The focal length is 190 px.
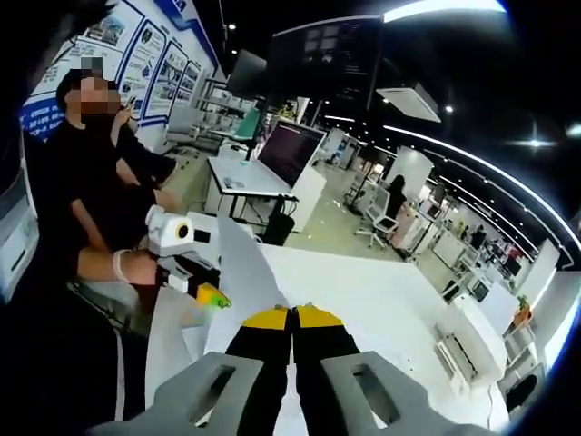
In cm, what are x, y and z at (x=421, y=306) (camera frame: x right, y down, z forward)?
(55.2, 36.4, 60.8)

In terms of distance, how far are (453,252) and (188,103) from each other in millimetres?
7466

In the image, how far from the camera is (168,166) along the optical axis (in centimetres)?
135.4

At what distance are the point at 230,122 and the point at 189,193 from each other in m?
2.824

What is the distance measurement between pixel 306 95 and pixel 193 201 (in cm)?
192.0

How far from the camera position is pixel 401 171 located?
4825 millimetres

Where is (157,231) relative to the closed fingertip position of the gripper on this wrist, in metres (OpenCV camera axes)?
(-0.236, -0.037, 0.137)

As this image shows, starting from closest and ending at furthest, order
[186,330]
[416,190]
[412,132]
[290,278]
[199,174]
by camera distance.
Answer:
[186,330], [290,278], [199,174], [412,132], [416,190]

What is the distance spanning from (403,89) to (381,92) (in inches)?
23.75

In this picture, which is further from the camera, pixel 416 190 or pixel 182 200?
pixel 416 190

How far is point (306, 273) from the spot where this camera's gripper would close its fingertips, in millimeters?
448

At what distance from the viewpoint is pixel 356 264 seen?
0.723 meters

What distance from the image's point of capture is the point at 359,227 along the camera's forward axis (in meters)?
3.556

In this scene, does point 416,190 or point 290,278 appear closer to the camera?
point 290,278

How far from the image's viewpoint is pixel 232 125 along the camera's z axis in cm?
409.5

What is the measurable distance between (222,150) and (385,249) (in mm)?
3022

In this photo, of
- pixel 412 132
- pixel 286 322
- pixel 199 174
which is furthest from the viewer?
pixel 412 132

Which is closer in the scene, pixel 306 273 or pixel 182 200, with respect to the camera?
pixel 306 273

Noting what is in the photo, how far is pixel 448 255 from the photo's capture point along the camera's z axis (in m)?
3.916

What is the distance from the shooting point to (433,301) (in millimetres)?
674

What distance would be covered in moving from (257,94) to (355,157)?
12.741ft

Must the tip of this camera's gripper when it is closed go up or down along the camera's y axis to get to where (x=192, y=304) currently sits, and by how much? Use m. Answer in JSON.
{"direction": "down", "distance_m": 0.116}

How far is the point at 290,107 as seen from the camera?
10.264ft

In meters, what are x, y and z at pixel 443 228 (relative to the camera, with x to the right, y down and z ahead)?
(4.351, 0.227, 4.181)

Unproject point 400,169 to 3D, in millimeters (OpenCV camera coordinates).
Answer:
(3232, -1508, 4827)

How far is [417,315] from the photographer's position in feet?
1.792

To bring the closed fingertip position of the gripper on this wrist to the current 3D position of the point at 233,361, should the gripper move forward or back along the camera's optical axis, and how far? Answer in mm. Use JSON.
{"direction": "back", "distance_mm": 76}
